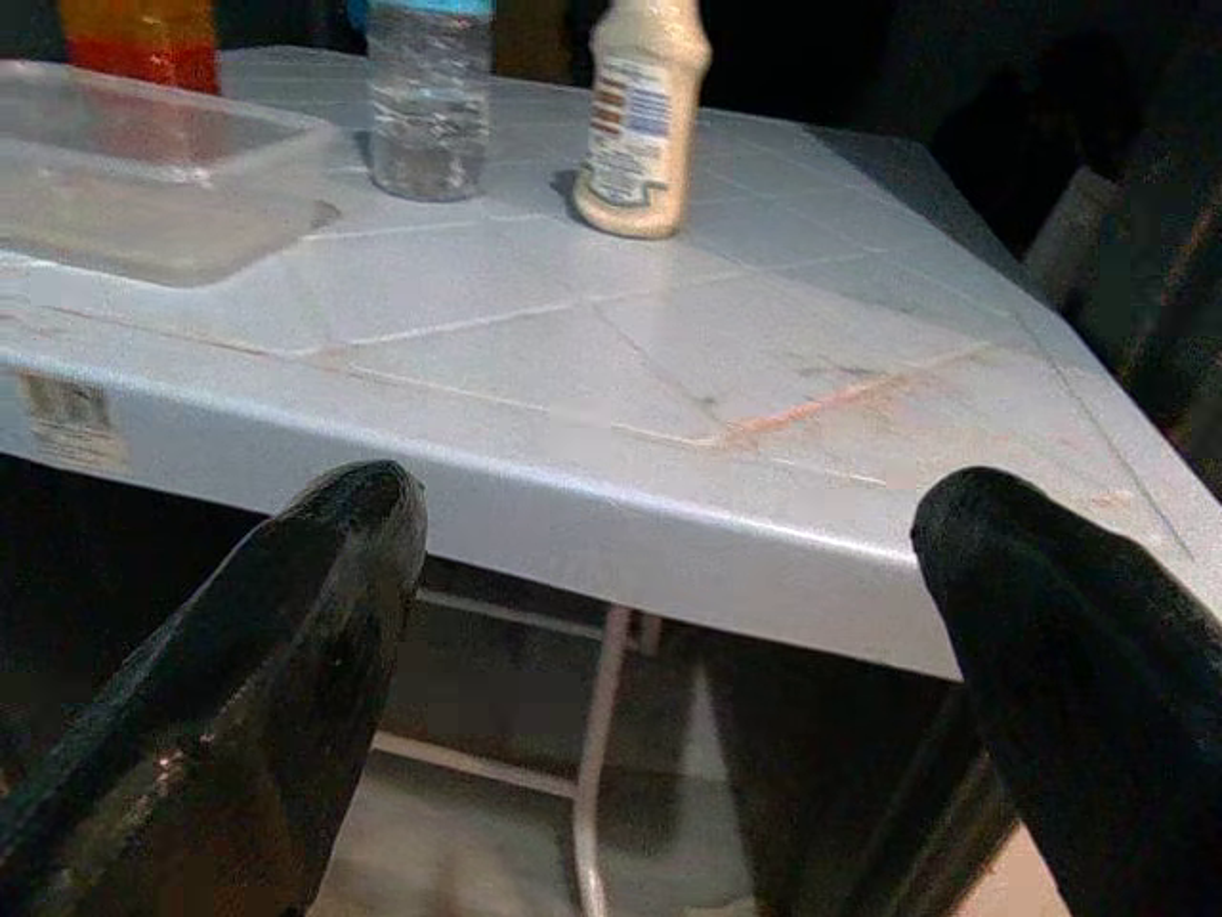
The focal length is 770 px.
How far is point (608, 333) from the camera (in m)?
0.297
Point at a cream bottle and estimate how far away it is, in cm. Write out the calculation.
Location: (642, 115)
Opposite edges: (590, 109), (694, 123)
Apparent size = √((694 - 590)² + (123 - 109)²) = 105 px
Physical size ≈ 5.2 cm
Depth = focal length × physical size / apparent size = 770 × 5.2 / 105 = 38.1 cm
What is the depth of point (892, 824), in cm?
52.7
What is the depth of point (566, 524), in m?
0.222
